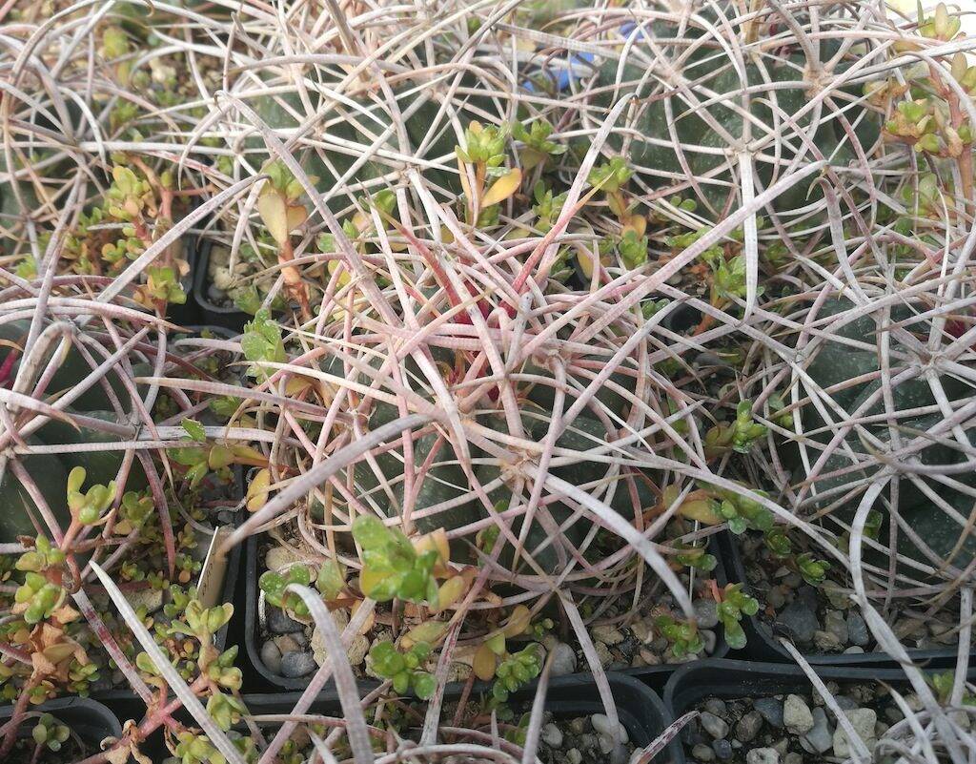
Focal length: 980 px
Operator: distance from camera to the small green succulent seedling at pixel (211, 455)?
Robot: 20.8 cm
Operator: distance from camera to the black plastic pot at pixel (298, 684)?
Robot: 20.6 cm
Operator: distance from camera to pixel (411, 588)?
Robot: 16.5 cm
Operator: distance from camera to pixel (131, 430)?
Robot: 21.2 cm
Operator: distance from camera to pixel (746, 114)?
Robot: 24.1 cm
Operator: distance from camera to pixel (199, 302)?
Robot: 27.3 cm
